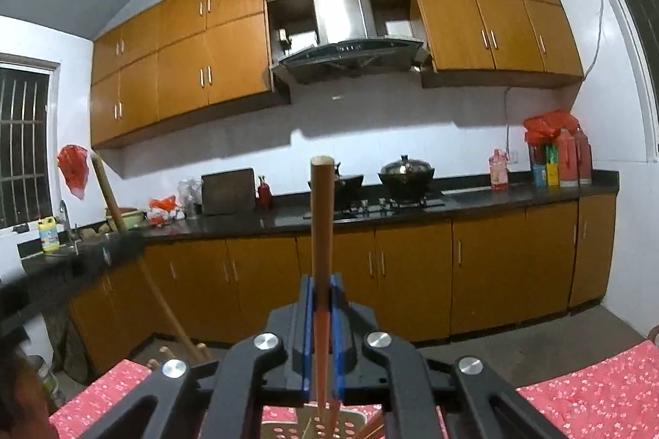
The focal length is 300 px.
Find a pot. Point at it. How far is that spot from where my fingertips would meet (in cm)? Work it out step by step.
Where the fingertips would meet: at (323, 292), depth ≈ 12.9 cm
Pot: at (407, 177), depth ≈ 151.1 cm
Forward = object depth − fingertip depth = 151.1 − 12.9 = 138.2 cm
Right of the fingertips ≈ 45.0 cm
Down from the fingertips ≈ -20.9 cm
Total distance = √(forward² + right² + down²) = √(138.2² + 45.0² + (-20.9)²) = 146.8 cm
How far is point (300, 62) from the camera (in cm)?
144.3
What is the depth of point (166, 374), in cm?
6.1
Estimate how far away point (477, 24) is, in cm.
129.5
